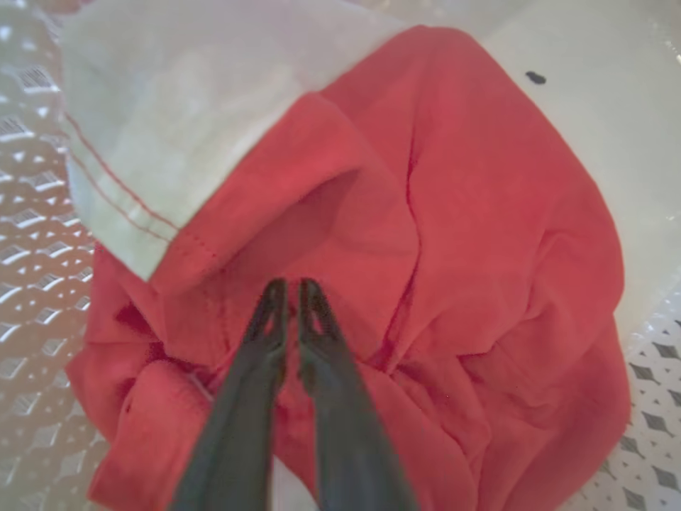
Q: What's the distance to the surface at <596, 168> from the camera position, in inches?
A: 6.3
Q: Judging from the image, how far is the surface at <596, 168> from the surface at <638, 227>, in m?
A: 0.032
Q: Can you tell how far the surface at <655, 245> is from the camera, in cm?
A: 16.0
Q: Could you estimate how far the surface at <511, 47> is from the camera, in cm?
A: 15.0
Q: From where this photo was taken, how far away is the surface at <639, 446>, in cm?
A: 13.5
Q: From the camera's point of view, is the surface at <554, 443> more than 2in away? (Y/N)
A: Y
